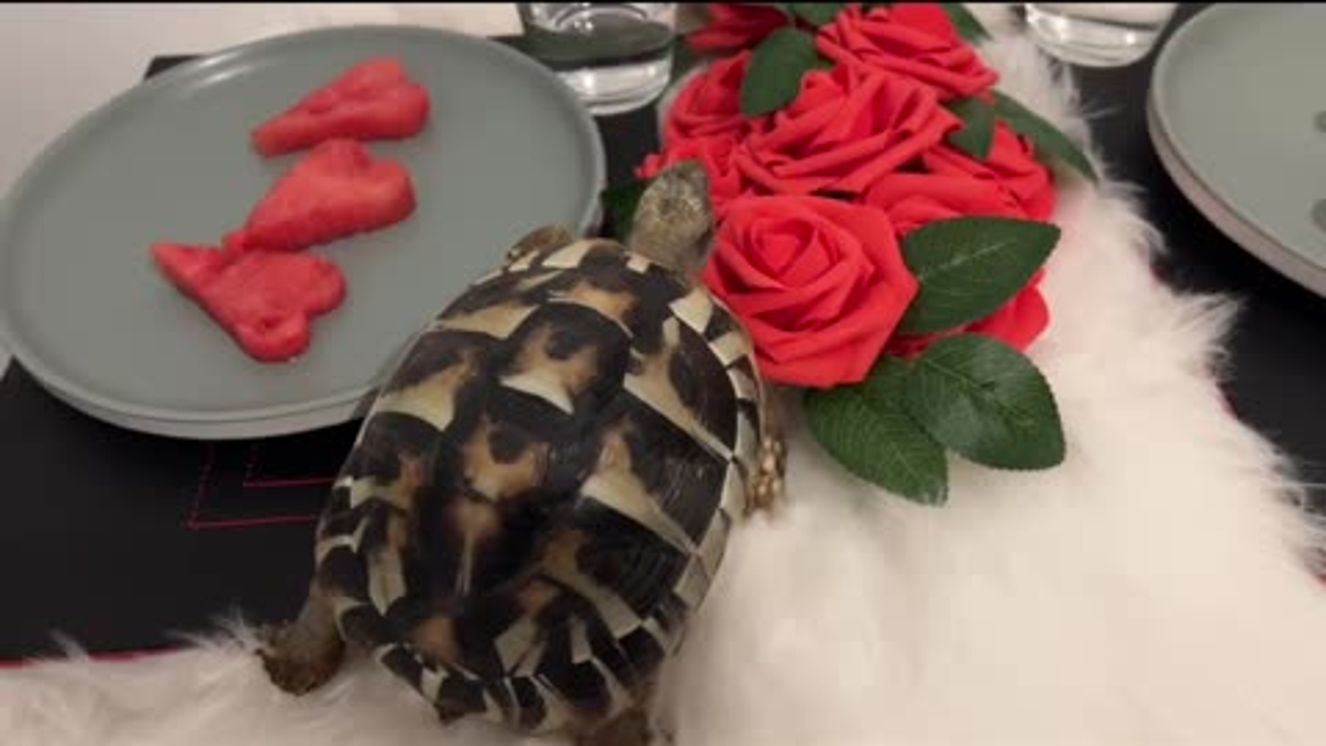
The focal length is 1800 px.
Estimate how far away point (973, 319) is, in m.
0.624
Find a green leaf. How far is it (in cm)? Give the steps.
Pixel: (987, 404)
Endpoints: (918, 360), (1062, 454)
Size in pixels = sqrt((1062 - 918)^2 + (454 - 360)^2) = 172 px
Actual size ≈ 5.8 cm
Depth = focal length * actual size / size in pixels = 1800 * 5.8 / 172 = 60.7 cm
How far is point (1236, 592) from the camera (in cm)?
59.3
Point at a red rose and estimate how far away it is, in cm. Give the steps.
Pixel: (843, 134)
Endpoints: (738, 164), (940, 106)
Size in pixels = sqrt((940 - 738)^2 + (164 - 106)^2) = 210 px
Actual size ≈ 7.9 cm
Depth = focal length * actual size / size in pixels = 1800 * 7.9 / 210 = 67.7 cm
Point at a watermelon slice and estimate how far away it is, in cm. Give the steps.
Pixel: (255, 294)
Endpoints: (153, 258), (330, 310)
Size in pixels = sqrt((330 - 153)^2 + (310 - 258)^2) = 184 px
Actual size ≈ 6.7 cm
Depth = focal length * actual size / size in pixels = 1800 * 6.7 / 184 = 65.5 cm
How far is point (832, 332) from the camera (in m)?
0.595
